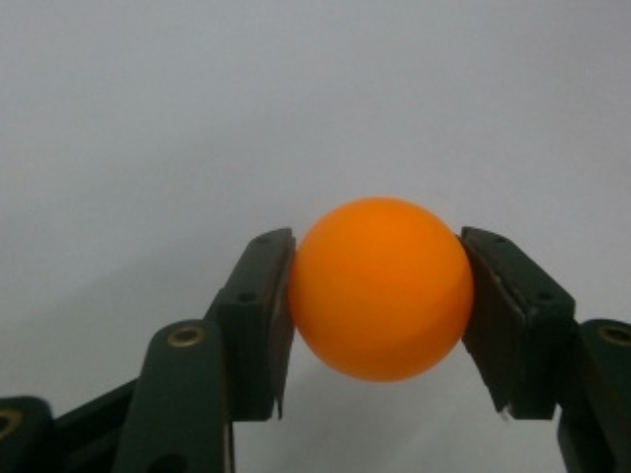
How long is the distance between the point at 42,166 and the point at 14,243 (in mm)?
37

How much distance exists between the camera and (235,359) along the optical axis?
7.3 centimetres

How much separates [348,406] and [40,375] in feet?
0.338

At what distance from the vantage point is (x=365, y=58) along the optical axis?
0.850 ft

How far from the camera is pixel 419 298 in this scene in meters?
0.069

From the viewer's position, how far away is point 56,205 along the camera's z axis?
17.5 cm

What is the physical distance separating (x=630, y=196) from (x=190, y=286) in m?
0.242

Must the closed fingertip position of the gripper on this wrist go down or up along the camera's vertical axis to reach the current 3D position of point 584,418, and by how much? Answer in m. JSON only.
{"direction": "down", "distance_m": 0.020}

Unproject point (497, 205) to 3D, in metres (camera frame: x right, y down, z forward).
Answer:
(0.093, -0.016, 0.214)

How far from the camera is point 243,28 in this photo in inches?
9.96

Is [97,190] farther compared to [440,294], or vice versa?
[97,190]

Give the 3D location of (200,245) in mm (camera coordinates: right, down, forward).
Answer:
(-47, 4, 177)

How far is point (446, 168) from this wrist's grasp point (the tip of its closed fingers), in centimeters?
12.9

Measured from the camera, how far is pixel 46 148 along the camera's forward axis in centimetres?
18.8

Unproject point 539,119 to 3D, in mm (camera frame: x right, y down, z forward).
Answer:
(139, -73, 257)

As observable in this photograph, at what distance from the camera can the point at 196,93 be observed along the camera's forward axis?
22.0cm

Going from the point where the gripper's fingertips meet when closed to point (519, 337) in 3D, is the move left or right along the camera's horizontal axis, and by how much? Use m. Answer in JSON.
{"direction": "right", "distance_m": 0.018}

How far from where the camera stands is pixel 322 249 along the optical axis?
2.90 inches

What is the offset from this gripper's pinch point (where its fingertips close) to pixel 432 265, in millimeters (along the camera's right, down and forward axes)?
(5, -3, -43)

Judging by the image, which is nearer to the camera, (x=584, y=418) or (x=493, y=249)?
(x=584, y=418)

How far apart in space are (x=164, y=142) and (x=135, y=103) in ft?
0.095

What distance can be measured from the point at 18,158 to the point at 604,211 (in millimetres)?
285

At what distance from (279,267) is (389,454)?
0.098 m

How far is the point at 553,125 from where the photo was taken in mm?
257

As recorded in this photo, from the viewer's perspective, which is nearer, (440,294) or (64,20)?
(440,294)

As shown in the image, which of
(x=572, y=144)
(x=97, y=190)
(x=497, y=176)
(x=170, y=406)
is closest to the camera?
(x=170, y=406)

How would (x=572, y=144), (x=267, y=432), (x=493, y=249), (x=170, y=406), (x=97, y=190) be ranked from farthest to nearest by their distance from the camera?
(x=572, y=144)
(x=97, y=190)
(x=267, y=432)
(x=493, y=249)
(x=170, y=406)
